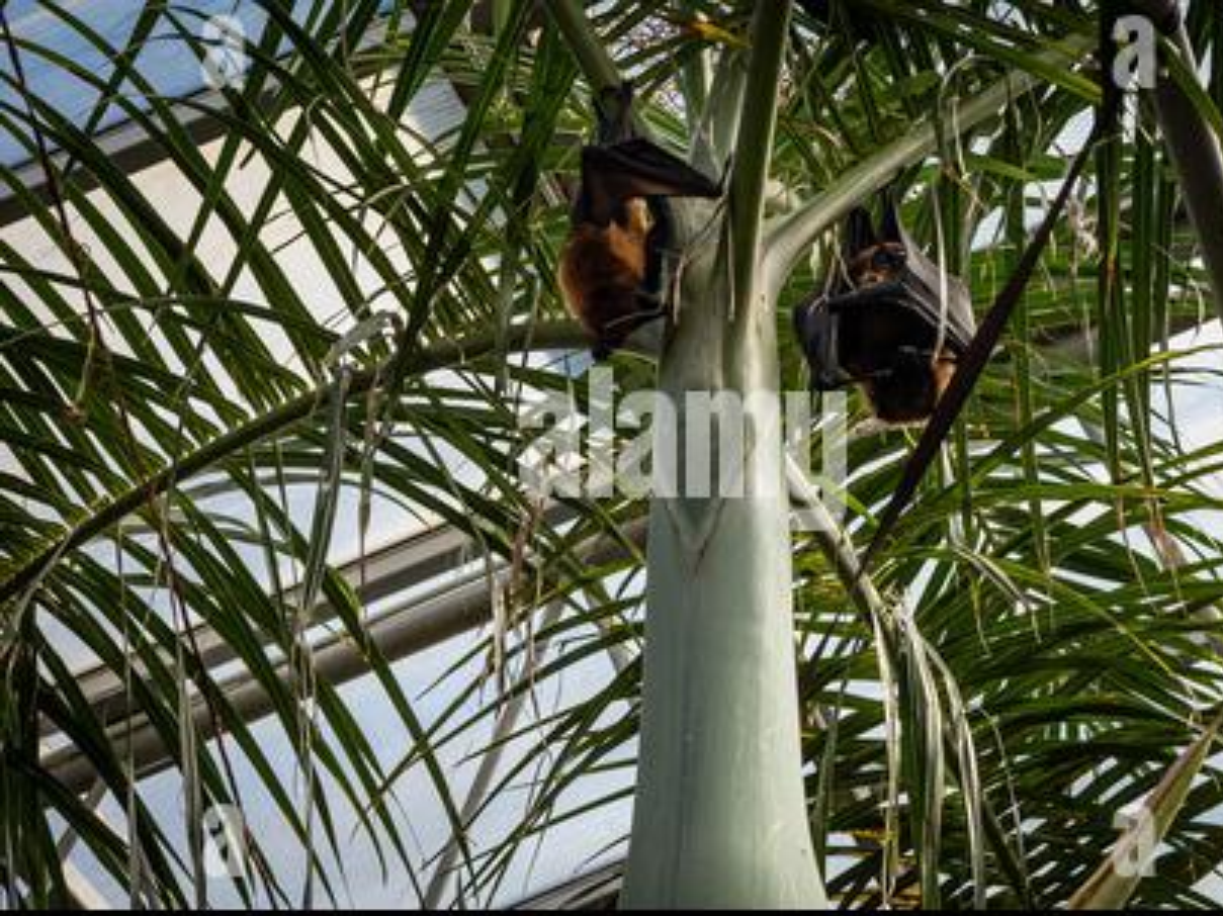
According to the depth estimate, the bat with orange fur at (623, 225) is 276 centimetres from the camera.
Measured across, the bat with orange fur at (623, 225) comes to 9 centimetres.
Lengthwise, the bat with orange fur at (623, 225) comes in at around 24 centimetres.
